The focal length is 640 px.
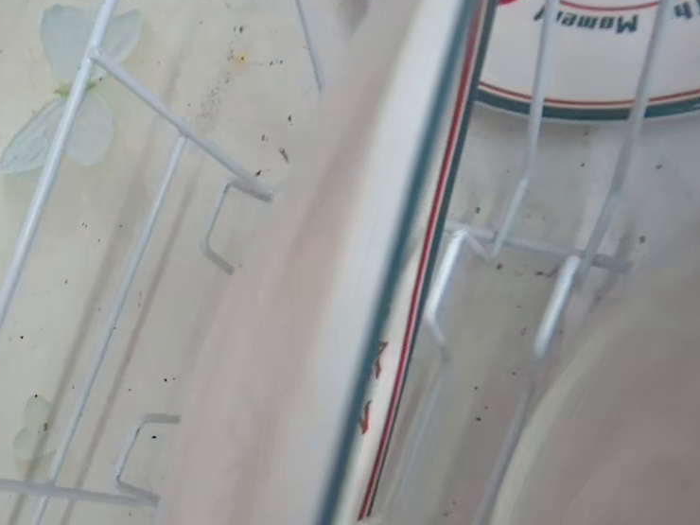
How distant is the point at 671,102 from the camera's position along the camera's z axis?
0.824ft

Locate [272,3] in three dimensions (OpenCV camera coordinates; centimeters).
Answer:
(-4.1, -12.0, 33.3)

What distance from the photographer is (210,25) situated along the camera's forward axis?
34.0cm

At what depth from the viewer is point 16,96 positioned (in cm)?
36.6

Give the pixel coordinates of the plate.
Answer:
(321, 333)

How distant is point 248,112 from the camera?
1.047 feet

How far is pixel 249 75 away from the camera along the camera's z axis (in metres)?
0.325

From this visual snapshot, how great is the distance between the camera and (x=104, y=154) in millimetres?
336

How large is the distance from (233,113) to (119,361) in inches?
5.06

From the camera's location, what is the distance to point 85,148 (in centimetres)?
34.1

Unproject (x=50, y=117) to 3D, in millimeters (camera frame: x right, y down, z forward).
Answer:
(-175, -83, 354)

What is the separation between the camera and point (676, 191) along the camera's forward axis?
264 millimetres
